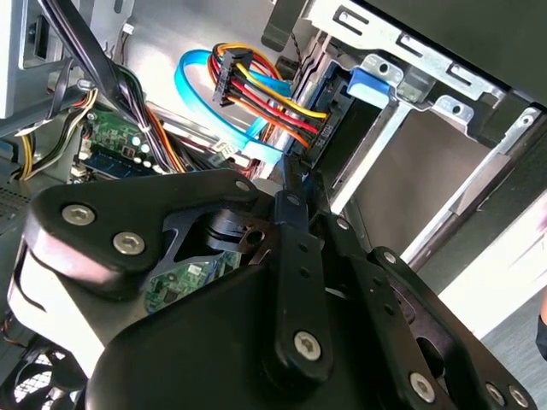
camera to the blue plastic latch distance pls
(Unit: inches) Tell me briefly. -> Approximately 5.2 inches.
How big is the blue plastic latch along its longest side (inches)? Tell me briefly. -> Estimated 0.6 inches.
